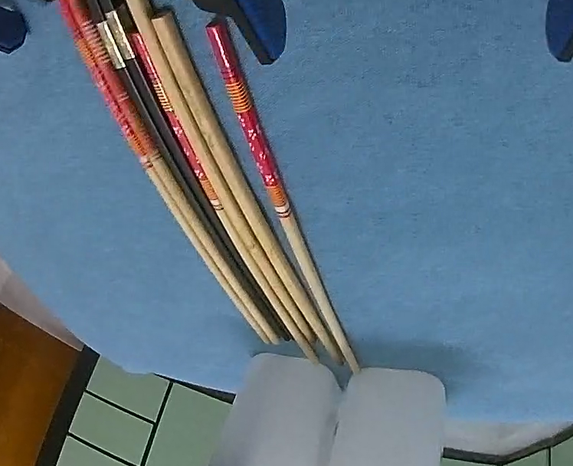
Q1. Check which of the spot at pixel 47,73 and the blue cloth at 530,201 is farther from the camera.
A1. The spot at pixel 47,73 sits farther back.

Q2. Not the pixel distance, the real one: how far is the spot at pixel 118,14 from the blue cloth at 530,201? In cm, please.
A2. About 17.8 cm, straight-line.

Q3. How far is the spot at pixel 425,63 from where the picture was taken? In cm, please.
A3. Close to 13.9 cm.

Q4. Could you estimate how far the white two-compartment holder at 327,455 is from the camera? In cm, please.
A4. Approximately 27.2 cm.

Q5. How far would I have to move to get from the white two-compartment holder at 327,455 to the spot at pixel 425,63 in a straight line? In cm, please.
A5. About 23.7 cm apart.

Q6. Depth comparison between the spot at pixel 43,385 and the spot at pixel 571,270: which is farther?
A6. My answer is the spot at pixel 43,385.

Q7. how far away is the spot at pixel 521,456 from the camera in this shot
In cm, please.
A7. Somewhere near 192.3 cm.

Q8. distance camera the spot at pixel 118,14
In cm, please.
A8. Roughly 15.9 cm from the viewpoint.

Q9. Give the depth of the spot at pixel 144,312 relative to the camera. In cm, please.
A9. That's 36.8 cm.

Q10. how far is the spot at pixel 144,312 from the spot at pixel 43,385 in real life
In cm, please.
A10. 265.8 cm

